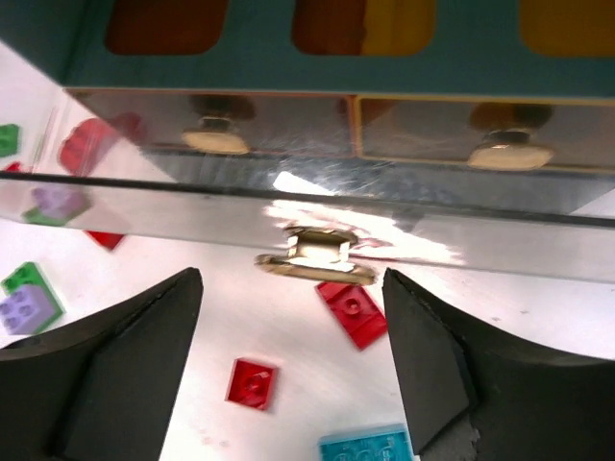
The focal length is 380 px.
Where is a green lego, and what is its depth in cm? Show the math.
Location: (10, 132)
Endpoints: (10, 124), (10, 155)
Apparent span = 155 − 124 = 31 px
True span ≈ 3.4 cm
Distance = focal length × true span / apparent span = 380 × 3.4 / 31 = 41.7 cm
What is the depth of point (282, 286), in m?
0.32
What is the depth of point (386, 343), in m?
0.30
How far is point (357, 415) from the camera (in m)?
0.29
